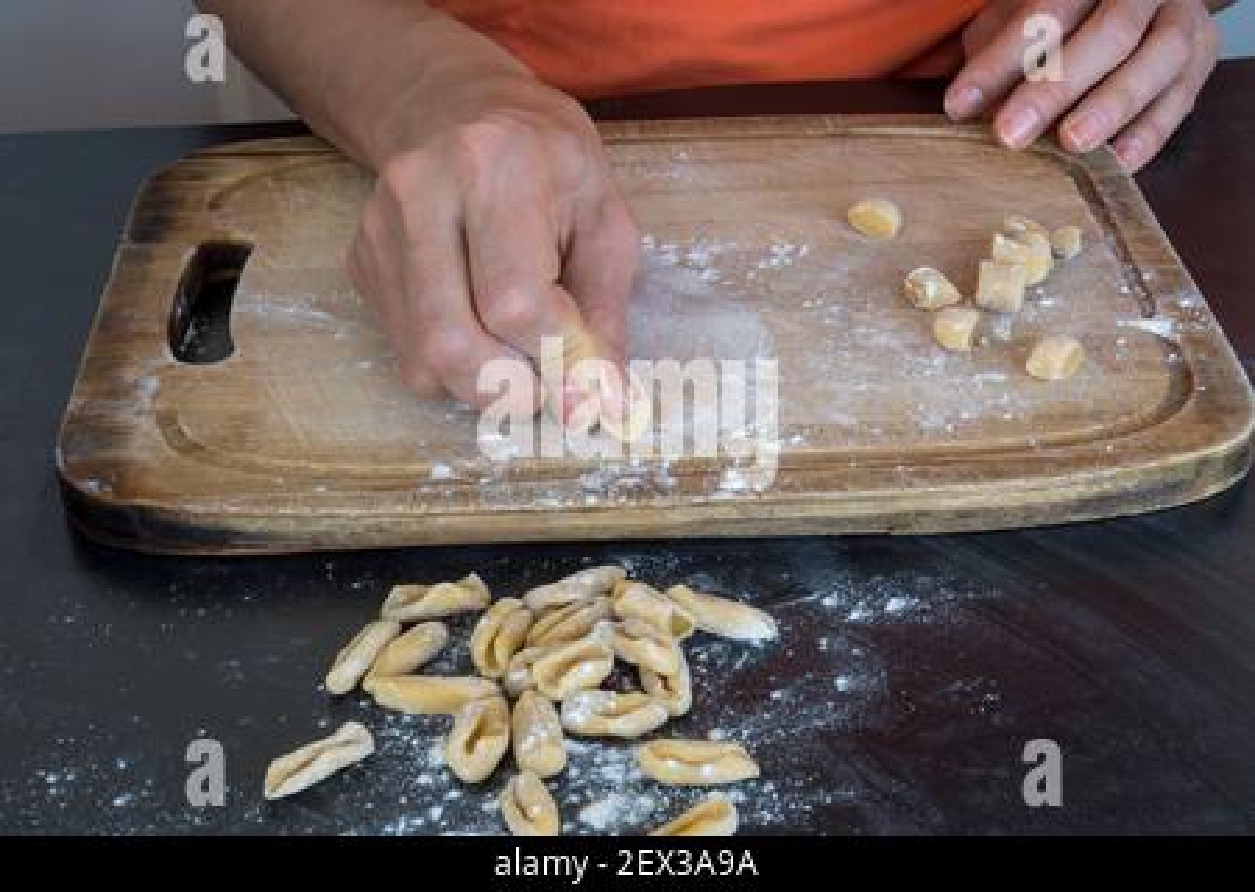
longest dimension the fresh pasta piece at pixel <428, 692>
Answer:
approximately 4.2 cm
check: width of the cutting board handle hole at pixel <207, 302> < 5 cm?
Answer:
yes
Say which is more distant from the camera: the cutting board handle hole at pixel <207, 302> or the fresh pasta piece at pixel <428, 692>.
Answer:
the cutting board handle hole
